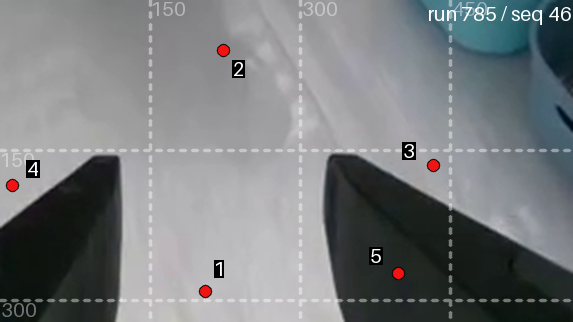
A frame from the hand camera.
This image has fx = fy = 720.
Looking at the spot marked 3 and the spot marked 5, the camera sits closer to the spot marked 5.
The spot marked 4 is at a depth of 34 centimeters.
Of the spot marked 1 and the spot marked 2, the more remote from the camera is the spot marked 2.
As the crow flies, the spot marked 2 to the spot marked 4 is 13 centimeters.
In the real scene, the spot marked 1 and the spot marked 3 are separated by 11 centimeters, point to point.
